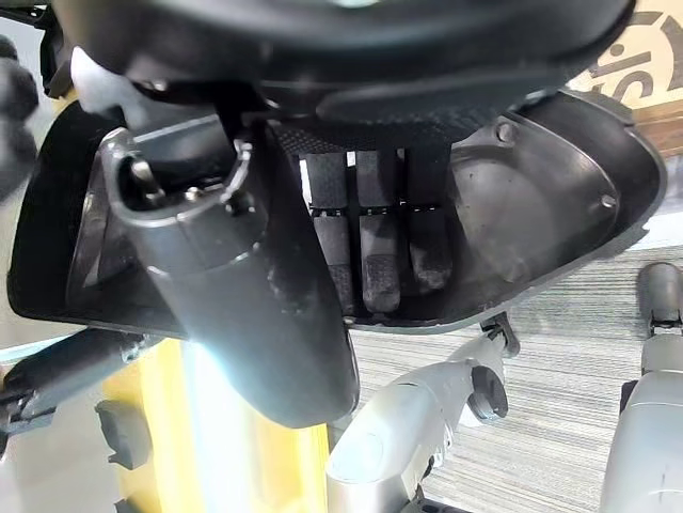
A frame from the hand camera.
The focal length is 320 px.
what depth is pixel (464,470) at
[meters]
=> 0.83 m
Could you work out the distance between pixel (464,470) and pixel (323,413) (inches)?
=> 37 in
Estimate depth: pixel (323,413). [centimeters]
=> 9 cm
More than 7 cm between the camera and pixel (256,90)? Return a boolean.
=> False
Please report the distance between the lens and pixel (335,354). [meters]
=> 0.08 m
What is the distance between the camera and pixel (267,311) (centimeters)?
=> 6 cm
